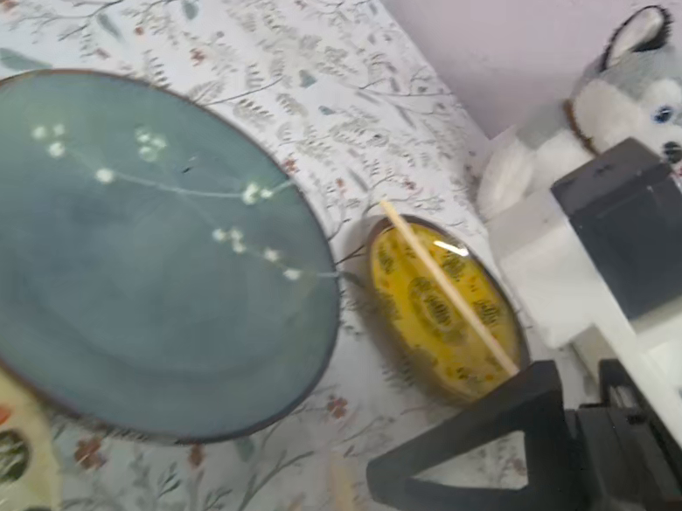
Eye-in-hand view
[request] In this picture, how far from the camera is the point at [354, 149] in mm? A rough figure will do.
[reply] 520 mm.
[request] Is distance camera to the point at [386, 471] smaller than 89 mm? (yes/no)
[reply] No.
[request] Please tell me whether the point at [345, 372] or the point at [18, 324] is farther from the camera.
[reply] The point at [345, 372].
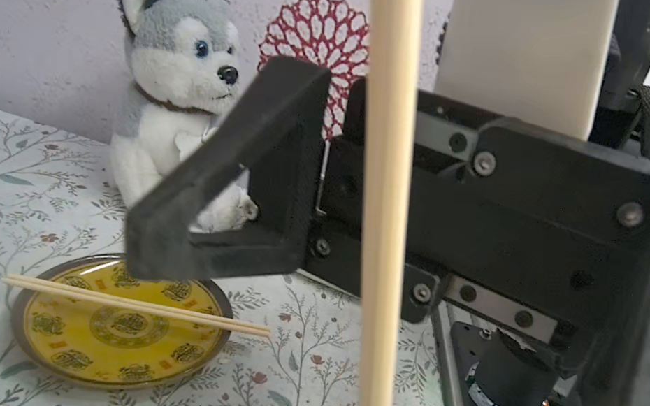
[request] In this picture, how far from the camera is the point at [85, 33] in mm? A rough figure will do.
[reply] 678 mm.
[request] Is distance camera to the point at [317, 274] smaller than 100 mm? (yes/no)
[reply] No.
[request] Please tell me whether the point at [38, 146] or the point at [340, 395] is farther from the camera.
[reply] The point at [38, 146].
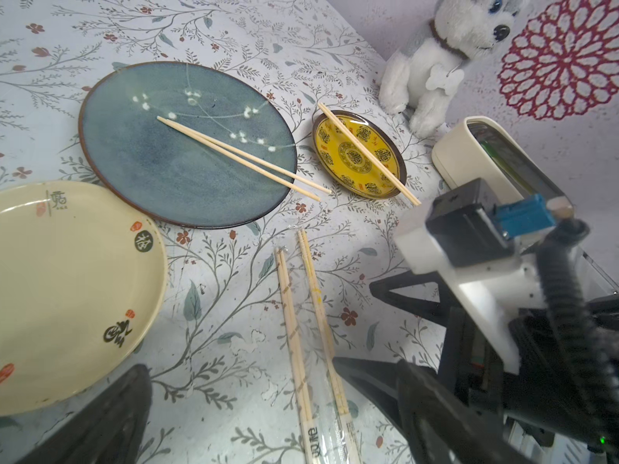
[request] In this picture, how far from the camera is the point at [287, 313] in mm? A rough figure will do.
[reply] 233 mm.
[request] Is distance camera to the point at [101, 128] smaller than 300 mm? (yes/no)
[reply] Yes.
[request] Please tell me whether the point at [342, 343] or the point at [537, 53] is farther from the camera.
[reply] The point at [537, 53].
